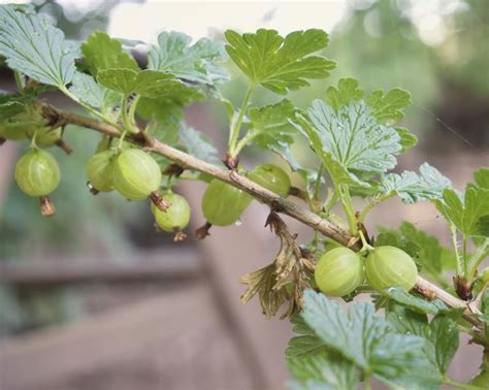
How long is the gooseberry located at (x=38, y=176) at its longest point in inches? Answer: 1.0in end to end.
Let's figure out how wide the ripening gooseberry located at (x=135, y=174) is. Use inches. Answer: Maybe 0.6in.
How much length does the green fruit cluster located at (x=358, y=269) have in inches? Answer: I'd guess 1.2in.
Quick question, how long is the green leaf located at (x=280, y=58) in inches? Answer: Best guess, 1.5in.
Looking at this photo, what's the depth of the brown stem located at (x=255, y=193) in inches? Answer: Around 12.4in.
